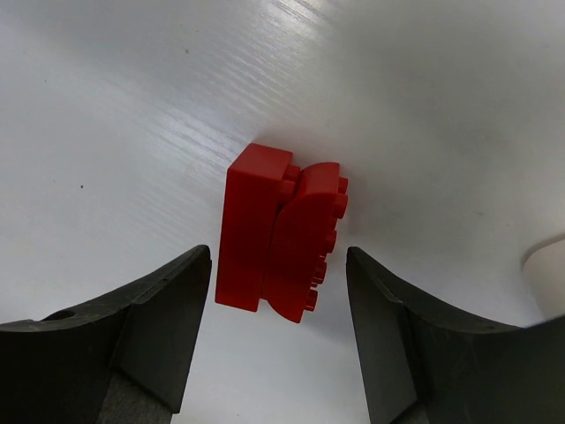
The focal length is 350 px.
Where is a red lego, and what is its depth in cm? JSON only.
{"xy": [261, 176], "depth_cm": 11.9}
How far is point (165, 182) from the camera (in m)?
0.16
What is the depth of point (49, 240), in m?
0.19
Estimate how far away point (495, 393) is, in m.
0.05
